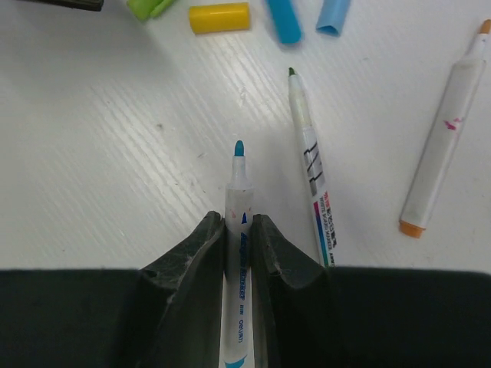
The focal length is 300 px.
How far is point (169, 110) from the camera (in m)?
0.165
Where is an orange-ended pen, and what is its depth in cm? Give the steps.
Location: (445, 153)
Endpoints: (433, 121), (461, 131)
Size in pixels = √((461 − 433)² + (131 − 121)²) = 30 px
True size ≈ 1.4 cm
Distance from the camera = focal length × true size / size in pixels = 300 × 1.4 / 30 = 14.0 cm
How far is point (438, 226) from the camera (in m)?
0.163
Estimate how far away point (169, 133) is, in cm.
16.7
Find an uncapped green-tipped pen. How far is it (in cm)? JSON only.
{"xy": [311, 165], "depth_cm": 15.6}
